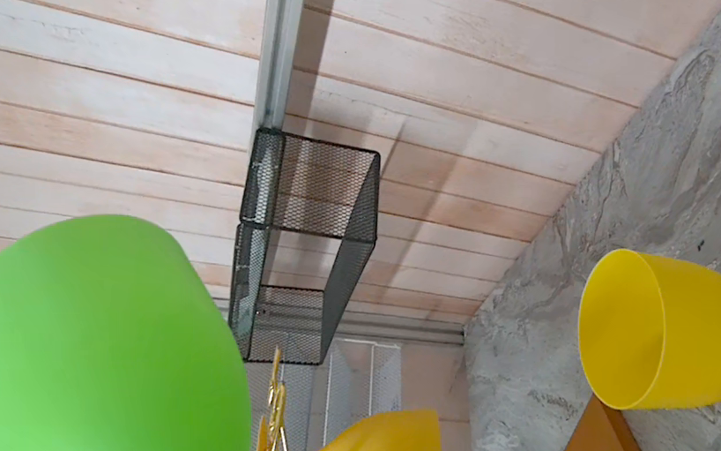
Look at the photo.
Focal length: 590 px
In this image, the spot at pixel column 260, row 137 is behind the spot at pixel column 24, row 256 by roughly 43 cm.
